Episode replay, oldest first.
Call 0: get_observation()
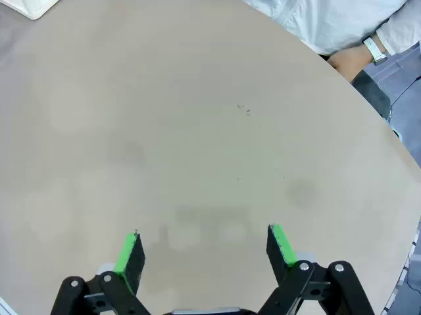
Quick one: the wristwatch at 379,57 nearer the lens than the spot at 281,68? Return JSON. {"result": false}
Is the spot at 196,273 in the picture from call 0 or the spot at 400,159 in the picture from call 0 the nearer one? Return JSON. {"result": "spot at 196,273 in the picture from call 0"}
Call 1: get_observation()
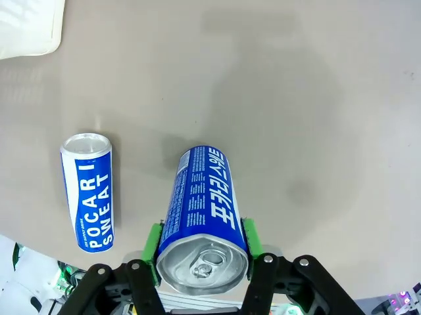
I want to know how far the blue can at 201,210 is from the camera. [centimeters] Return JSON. {"result_cm": 12.1}
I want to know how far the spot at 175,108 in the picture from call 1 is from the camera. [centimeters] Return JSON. {"result_cm": 21.5}
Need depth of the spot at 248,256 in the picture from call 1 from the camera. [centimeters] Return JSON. {"result_cm": 10.8}
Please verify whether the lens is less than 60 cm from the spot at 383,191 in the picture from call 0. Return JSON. {"result": true}
